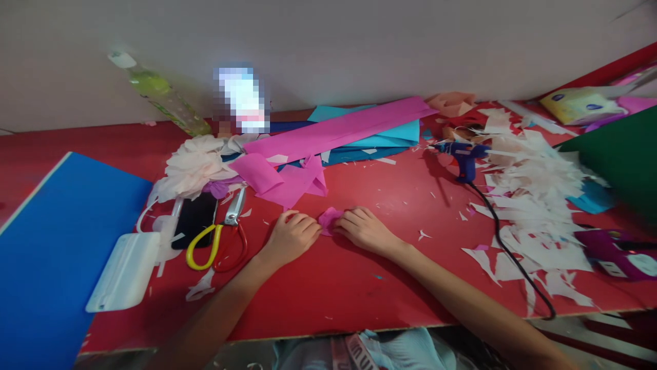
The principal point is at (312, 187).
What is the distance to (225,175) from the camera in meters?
0.367

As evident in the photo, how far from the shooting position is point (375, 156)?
40.6 centimetres

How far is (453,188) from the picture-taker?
36.7 cm

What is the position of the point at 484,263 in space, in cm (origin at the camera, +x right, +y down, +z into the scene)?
(31.2, 18.4, 29.3)

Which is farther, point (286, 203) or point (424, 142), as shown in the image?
point (424, 142)

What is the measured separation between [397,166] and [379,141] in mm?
94

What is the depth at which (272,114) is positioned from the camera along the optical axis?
0.446m

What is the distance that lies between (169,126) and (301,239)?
23.38 inches

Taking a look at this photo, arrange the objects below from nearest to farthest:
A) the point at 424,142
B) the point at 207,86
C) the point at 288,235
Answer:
the point at 288,235 < the point at 207,86 < the point at 424,142

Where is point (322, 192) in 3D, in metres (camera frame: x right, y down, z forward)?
(0.021, 0.015, 0.358)

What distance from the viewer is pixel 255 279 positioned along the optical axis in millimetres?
251

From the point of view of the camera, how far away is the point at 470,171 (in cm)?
34.4

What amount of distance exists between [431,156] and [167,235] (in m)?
0.635

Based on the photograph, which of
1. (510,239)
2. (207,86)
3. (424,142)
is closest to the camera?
(510,239)

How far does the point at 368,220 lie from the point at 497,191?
1.084ft

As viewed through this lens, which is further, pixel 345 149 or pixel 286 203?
pixel 345 149

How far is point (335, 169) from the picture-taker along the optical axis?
1.277ft

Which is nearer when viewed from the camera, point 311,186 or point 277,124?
point 311,186

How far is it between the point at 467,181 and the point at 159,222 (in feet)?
2.163

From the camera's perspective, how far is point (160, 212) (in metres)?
0.360

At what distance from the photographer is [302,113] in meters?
0.442

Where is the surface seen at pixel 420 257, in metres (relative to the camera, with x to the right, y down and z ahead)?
(0.174, 0.150, 0.261)

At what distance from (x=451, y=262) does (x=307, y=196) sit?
31.3 cm
